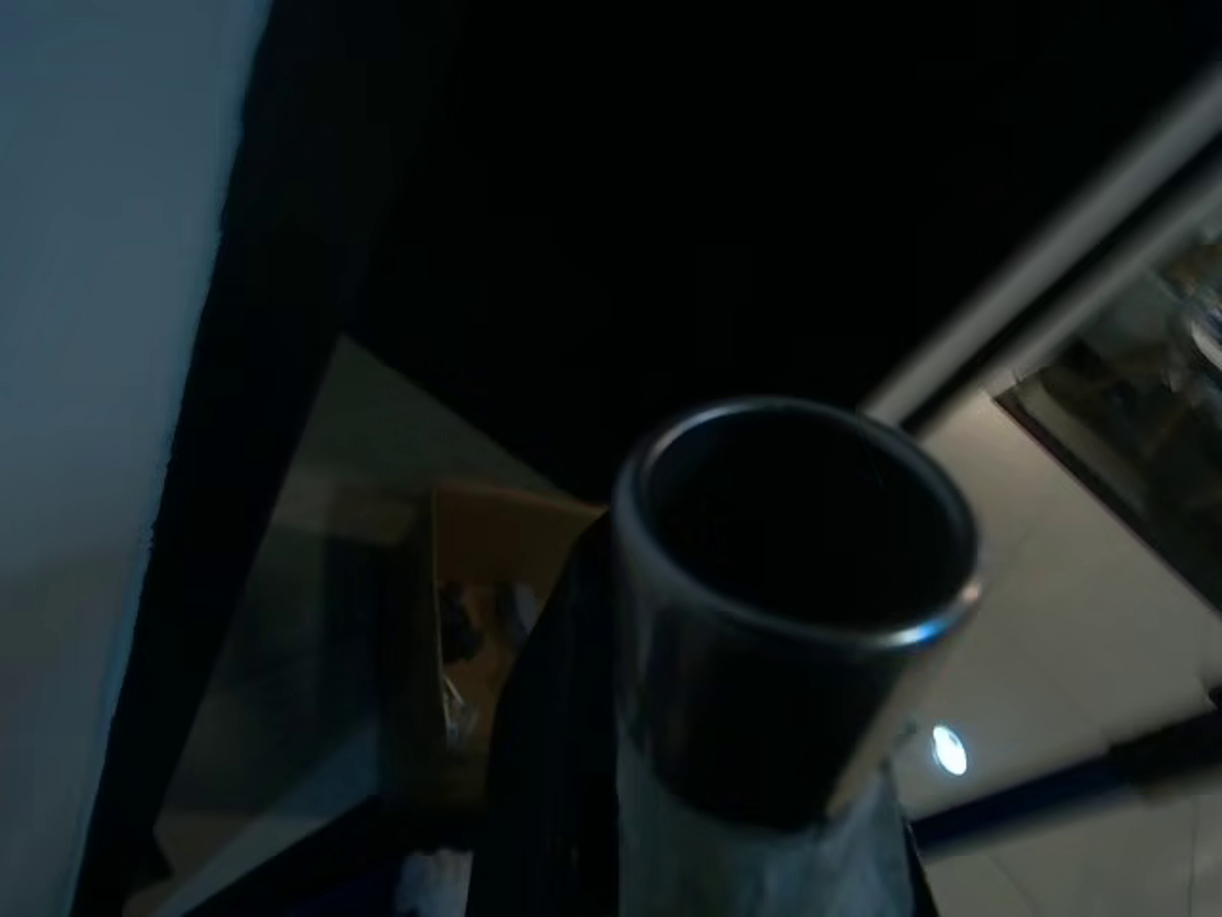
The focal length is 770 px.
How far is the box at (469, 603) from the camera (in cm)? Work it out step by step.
Physical size ≈ 33.4 cm
Endpoints: (388, 801), (517, 491)
Size in pixels = √((517 − 388)² + (801 − 491)²) = 336 px
Distance from the camera = focal length × physical size ÷ size in pixels = 770 × 33.4 ÷ 336 = 76.5 cm
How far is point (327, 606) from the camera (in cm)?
80.7
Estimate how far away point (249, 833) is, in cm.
67.5
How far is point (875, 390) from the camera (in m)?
0.858
